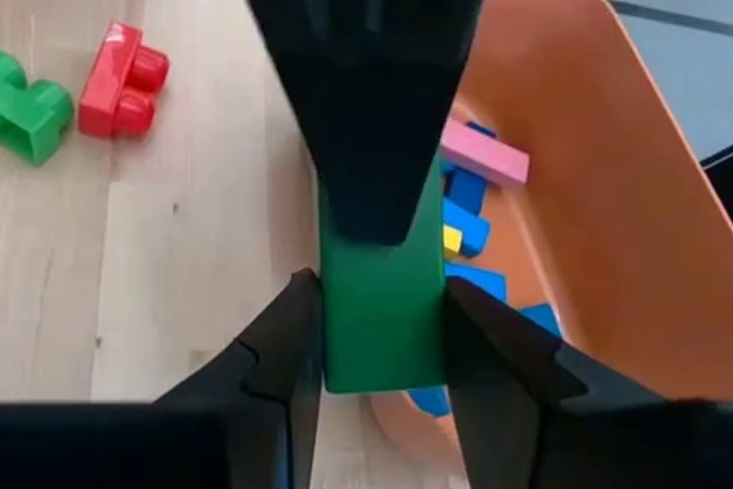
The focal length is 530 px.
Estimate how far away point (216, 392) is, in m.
0.061
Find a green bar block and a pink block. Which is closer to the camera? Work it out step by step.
Green bar block: pixel (381, 280), depth: about 9.8 cm
Pink block: pixel (474, 151), depth: about 35.1 cm
Depths: 9.8 < 35.1
Closer to the camera: green bar block
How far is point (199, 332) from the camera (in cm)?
28.3
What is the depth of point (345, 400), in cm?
29.0
